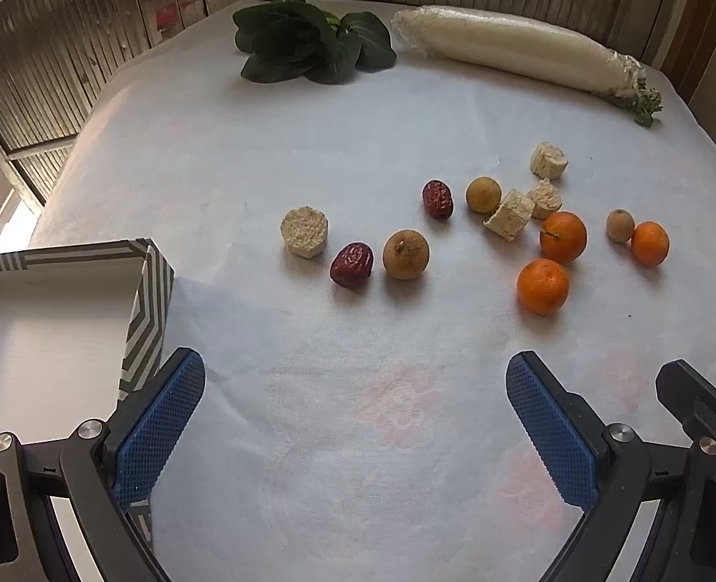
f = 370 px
Query: From the camera's point of view, is the spot at column 434, row 493 or the spot at column 122, row 50 farther away?
Result: The spot at column 122, row 50 is further away.
Query: I'd like the distance from the camera to the spot at column 518, row 383. Measure in cm.
Result: It's 10.4 cm away.
Query: Does the spot at column 416, row 463 lie beyond 34 cm of the camera? True or false?
Result: false
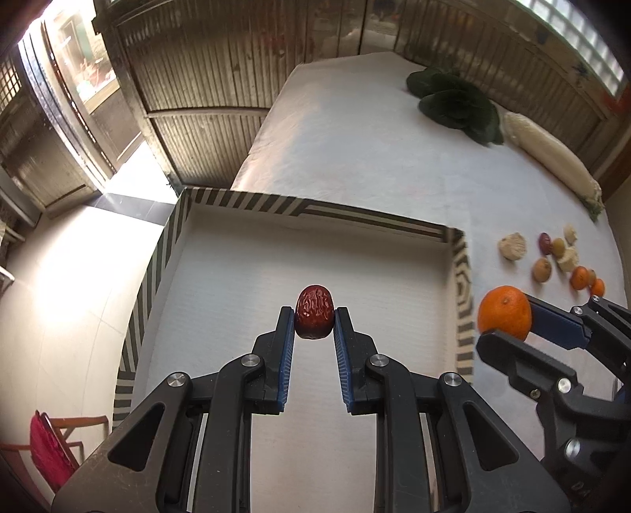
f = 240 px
Query: From the camera's point of view, is the spot at column 367, row 171 or the spot at column 269, row 297 farther away?
Result: The spot at column 367, row 171 is further away.
Query: I'd like the distance from the camera to the spot at column 383, row 96. Measure in cm.
Result: It's 30.2 cm away.
Query: Does the spot at column 185, row 115 lie beyond 160 cm of the camera? True or false?
Result: false
